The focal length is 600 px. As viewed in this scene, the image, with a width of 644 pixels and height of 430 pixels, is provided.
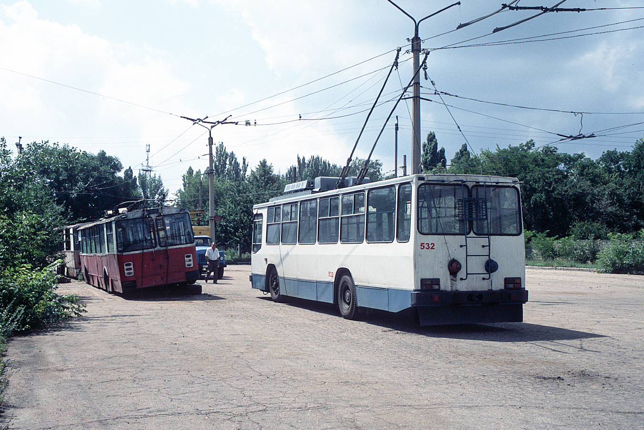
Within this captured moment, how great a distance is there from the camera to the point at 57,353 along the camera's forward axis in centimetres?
875

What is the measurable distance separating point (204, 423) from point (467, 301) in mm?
6226

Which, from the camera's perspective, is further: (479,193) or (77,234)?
(77,234)

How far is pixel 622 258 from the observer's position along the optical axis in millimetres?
30766

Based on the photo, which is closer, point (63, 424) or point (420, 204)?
point (63, 424)

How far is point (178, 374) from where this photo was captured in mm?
7195

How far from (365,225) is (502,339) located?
356cm

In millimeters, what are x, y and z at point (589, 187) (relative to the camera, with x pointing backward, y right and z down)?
(-53875, 24150, -2473)

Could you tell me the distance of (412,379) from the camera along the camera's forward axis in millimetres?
6848

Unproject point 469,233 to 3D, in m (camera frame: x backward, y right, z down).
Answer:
(-10.58, 2.61, 0.33)

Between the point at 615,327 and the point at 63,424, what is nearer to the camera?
the point at 63,424

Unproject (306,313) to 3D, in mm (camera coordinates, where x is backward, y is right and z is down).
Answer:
(-14039, -375, 2314)

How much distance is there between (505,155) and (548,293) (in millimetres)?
43549

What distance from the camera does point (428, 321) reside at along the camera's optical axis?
10.3m

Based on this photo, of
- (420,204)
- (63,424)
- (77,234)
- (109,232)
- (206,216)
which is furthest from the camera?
(206,216)

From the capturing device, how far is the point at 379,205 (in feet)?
37.7

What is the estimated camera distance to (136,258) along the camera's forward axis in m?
18.7

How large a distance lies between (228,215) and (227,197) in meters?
3.02

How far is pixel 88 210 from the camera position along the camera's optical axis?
194 feet

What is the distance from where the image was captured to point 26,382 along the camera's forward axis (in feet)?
22.5

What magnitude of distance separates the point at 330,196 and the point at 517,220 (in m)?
4.33

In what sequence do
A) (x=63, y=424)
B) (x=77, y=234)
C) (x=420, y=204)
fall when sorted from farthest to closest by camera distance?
(x=77, y=234) > (x=420, y=204) > (x=63, y=424)

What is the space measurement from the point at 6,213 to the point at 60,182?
40297 mm
